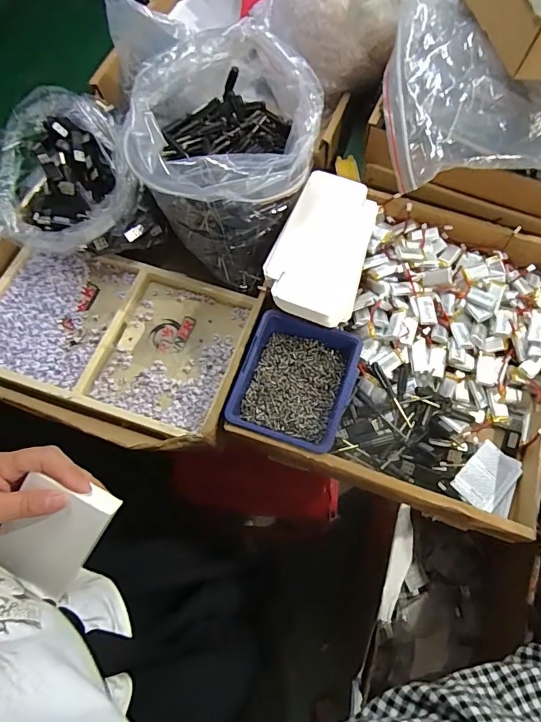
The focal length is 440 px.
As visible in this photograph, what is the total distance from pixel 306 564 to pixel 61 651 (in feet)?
3.22

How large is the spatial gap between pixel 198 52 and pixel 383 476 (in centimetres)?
50.3

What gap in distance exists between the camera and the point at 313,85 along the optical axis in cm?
45.1

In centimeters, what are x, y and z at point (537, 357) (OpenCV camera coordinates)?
(32.4, -0.4, 50.3)

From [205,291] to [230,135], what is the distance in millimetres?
198

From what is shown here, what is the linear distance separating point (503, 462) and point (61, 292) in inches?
23.34

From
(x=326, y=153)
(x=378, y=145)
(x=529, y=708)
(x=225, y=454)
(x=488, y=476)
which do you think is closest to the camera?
(x=529, y=708)

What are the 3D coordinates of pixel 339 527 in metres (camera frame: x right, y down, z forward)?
(0.189, 0.448, 1.185)

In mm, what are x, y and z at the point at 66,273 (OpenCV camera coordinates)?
(-268, -117, 624)

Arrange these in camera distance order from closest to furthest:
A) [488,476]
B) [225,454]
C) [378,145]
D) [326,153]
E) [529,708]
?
[529,708] → [488,476] → [378,145] → [326,153] → [225,454]

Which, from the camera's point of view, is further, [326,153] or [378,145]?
[326,153]

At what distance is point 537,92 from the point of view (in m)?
0.47

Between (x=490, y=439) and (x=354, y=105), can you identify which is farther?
(x=354, y=105)

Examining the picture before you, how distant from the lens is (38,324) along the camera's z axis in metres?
0.59

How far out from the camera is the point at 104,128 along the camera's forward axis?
1.795ft

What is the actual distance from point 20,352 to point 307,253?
0.37 m

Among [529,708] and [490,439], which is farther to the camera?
[490,439]

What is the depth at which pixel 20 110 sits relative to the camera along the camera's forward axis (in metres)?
0.58

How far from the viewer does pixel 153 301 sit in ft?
2.00

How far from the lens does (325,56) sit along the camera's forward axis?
0.63 m

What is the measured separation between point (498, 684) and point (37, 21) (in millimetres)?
1284

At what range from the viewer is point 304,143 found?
0.46 m

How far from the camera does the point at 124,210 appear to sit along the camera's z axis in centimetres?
57.8
